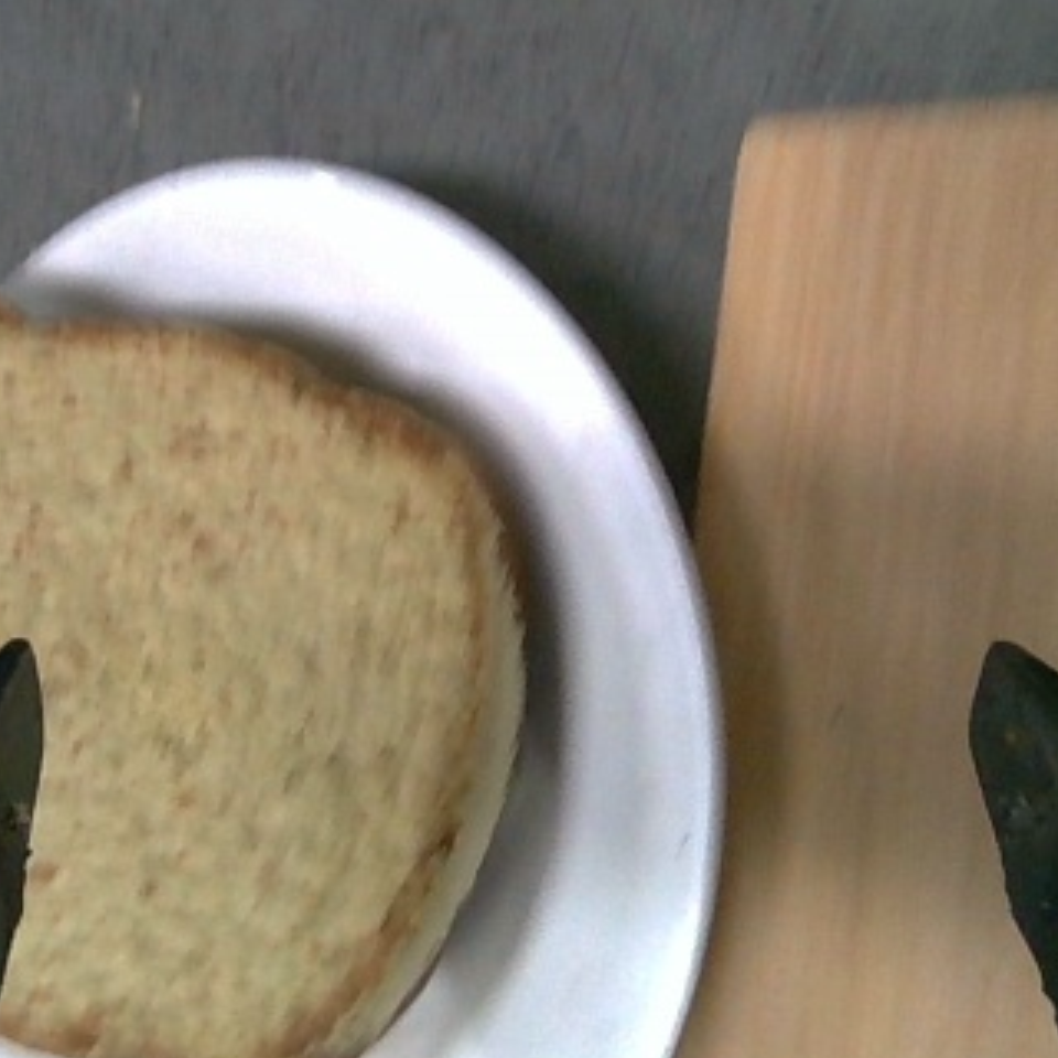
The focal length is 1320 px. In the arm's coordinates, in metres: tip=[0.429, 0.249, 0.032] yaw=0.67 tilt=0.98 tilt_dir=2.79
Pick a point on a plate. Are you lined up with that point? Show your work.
Plate: pixel (537, 1043)
Going straight down, the gripper lands at: (854, 706)
Offset right in the image ≈ -0.045 m
Offset up in the image ≈ -0.045 m
Image right, in the arm's axes = (cos(yaw), sin(yaw)) = (cos(0.67), sin(0.67)) = (0.784, 0.621)
Image up, in the arm's axes = (-sin(yaw), cos(yaw)) = (-0.621, 0.784)
Move = offset right × image right + offset up × image up = -0.045 × (0.784, 0.621) + (-0.045) × (-0.621, 0.784) = (-0.007, -0.063) m
Goal = tip + move = (0.429, 0.249) + (-0.007, -0.063) = (0.422, 0.186) m
Distance to move = √((-0.007)² + (-0.063)²) = 0.063 m
Lined up (within 0.02 m)? 0.063 ≥ 0.02, so no
